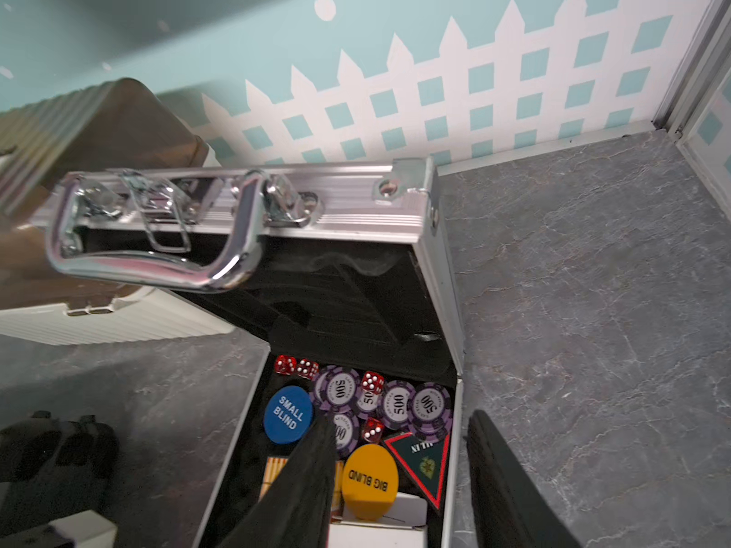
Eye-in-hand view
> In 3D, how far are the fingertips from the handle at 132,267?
Roughly 0.117 m
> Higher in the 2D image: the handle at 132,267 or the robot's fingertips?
The handle at 132,267
